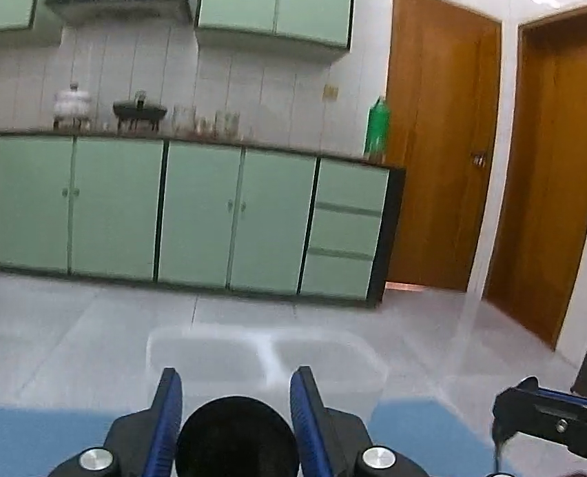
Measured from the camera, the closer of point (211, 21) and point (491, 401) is point (491, 401).
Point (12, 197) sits 1.8 m from the camera.
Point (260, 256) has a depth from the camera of 2.1 m.
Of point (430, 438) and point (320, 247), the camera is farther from point (320, 247).
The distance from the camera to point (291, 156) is 2.0 m.
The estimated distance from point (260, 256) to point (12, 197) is 1.3 m.
